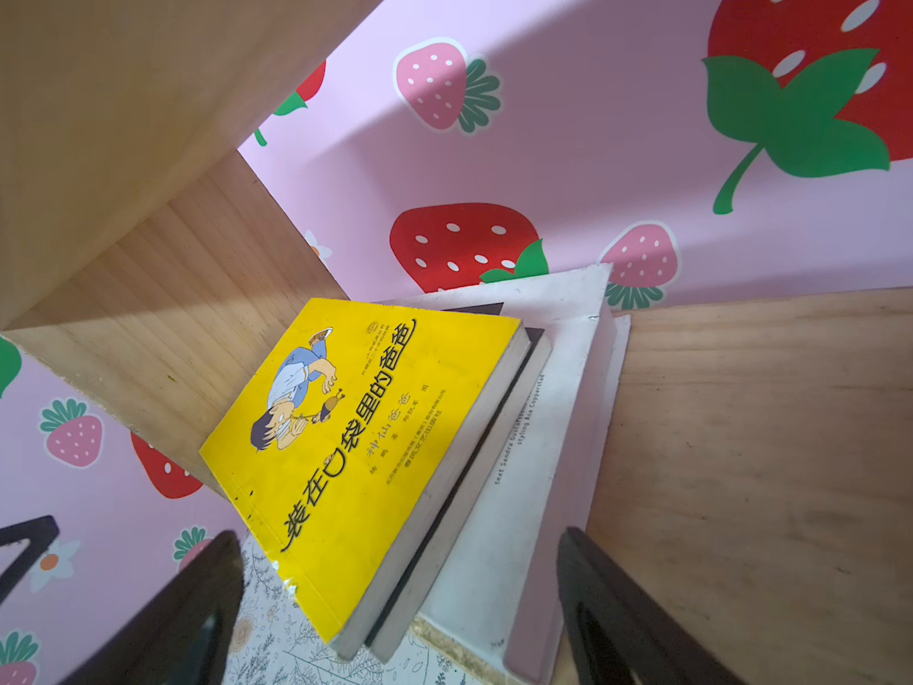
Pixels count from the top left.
Which of the thick white book @ (491, 600) or the yellow cartoon book @ (339, 448) would a wiper moving upward from the image's bottom border reach sooner?
Answer: The thick white book
In the camera image, is it false that the thick white book @ (491, 600) isn't on the yellow cartoon book @ (339, 448)'s right?
Answer: Yes
If the yellow cartoon book @ (339, 448) were turned to face the thick white book @ (491, 600), would it be facing to the left or right in the photo?
Answer: Right
If the only one of the thick white book @ (491, 600) and the yellow cartoon book @ (339, 448) left unmoved is the one nearest the lens, is the yellow cartoon book @ (339, 448) left unmoved?
Answer: No
